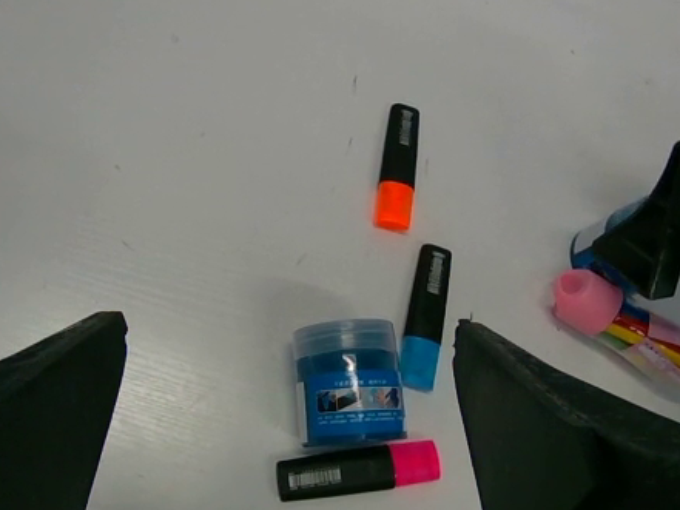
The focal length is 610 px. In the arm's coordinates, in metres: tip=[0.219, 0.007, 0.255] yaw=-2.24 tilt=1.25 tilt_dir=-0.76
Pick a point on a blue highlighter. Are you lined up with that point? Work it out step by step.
Blue highlighter: pixel (427, 302)
Where the gripper would land if lowered vertically: (196, 422)
Gap right in the image ≈ 0.152 m
Gap up in the image ≈ 0.086 m
Image right, in the arm's axes = (cos(yaw), sin(yaw)) = (cos(-2.24), sin(-2.24)) = (-0.620, -0.784)
Image up, in the arm's axes = (-sin(yaw), cos(yaw)) = (0.784, -0.620)
Move = gap right · image right + gap up · image up = 0.152 · (-0.620, -0.784) + 0.086 · (0.784, -0.620) = (-0.027, -0.172) m
Target = tip + move = (0.219, 0.007) + (-0.027, -0.172) = (0.192, -0.165) m
Distance to move = √((-0.027)² + (-0.172)²) = 0.174 m
Lined up (within 0.02 m)? 0.174 ≥ 0.02, so no
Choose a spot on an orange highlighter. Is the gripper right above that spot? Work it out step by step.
Orange highlighter: pixel (397, 176)
Where the gripper would land if lowered vertically: (196, 422)
Gap right in the image ≈ 0.131 m
Gap up in the image ≈ 0.180 m
Image right, in the arm's axes = (cos(yaw), sin(yaw)) = (cos(-2.24), sin(-2.24)) = (-0.620, -0.784)
Image up, in the arm's axes = (-sin(yaw), cos(yaw)) = (0.784, -0.620)
Move = gap right · image right + gap up · image up = 0.131 · (-0.620, -0.784) + 0.180 · (0.784, -0.620) = (0.060, -0.214) m
Target = tip + move = (0.219, 0.007) + (0.060, -0.214) = (0.279, -0.207) m
Distance to move = √(0.060² + (-0.214)²) = 0.222 m
Lined up (within 0.02 m)? 0.222 ≥ 0.02, so no
